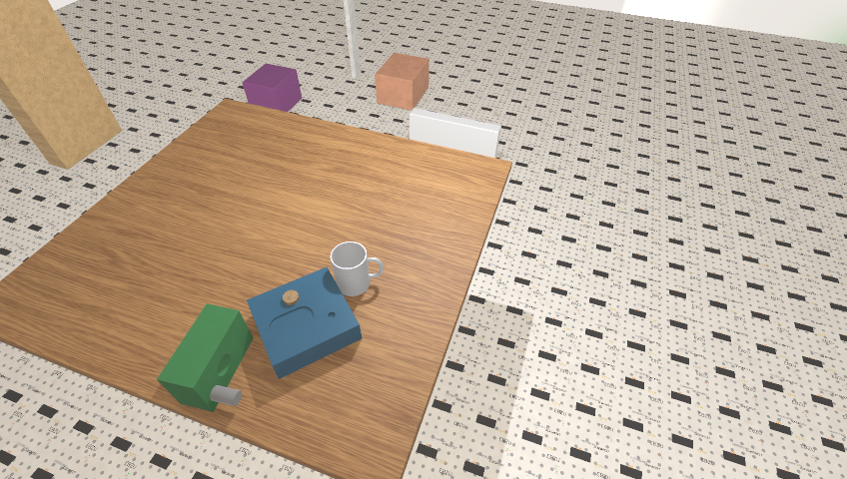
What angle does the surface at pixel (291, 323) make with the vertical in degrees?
89
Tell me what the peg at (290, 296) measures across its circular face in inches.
1.4
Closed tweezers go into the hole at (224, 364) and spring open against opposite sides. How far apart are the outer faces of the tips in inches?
1.8
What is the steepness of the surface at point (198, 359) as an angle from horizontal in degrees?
0
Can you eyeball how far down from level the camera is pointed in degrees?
48
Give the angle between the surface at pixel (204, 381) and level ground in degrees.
89
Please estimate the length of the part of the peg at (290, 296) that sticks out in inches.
0.4
